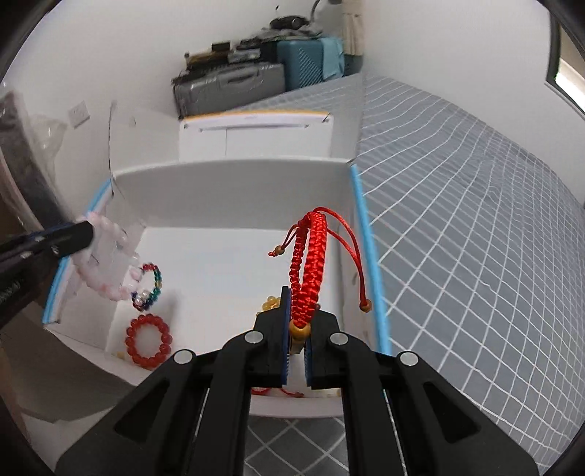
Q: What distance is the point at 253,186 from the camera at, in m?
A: 0.265 meters.
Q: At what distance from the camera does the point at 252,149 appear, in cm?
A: 44.3 centimeters or so.
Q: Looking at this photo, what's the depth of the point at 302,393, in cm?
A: 19.7 centimeters, roughly.
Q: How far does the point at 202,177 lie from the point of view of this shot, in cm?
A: It's 25.3 centimeters away.
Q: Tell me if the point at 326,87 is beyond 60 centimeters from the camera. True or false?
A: true
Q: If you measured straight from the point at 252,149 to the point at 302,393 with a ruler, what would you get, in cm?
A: Close to 43.8 centimeters.
